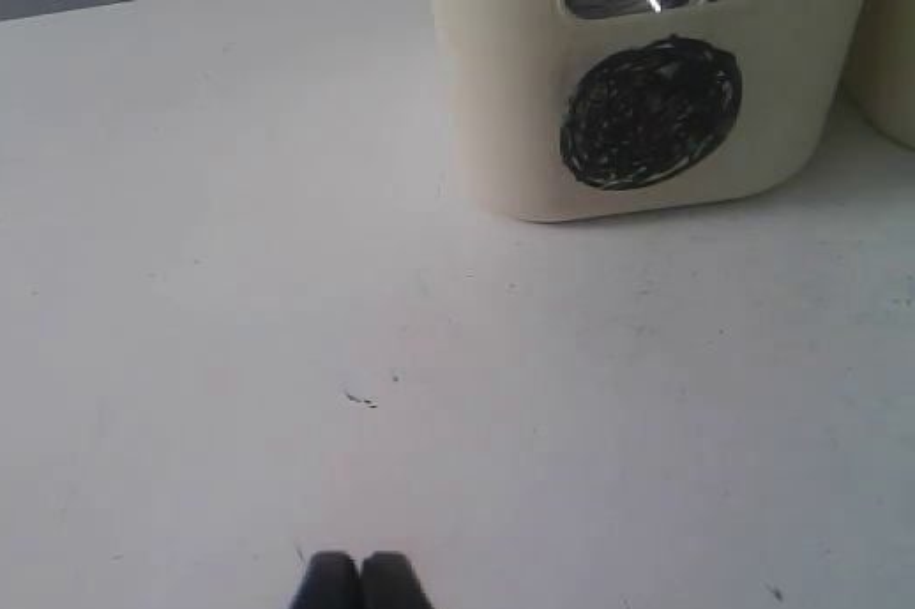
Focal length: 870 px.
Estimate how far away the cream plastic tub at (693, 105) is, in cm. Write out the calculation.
True size ≈ 14.5 cm
Edge pixels: (453, 110), (827, 110)
Size in pixels = 827 − 453 = 374 px
Depth = focal length × true size / size in pixels = 870 × 14.5 / 374 = 33.7 cm
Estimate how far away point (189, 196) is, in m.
0.442
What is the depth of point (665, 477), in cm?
27.5
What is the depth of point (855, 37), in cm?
37.4
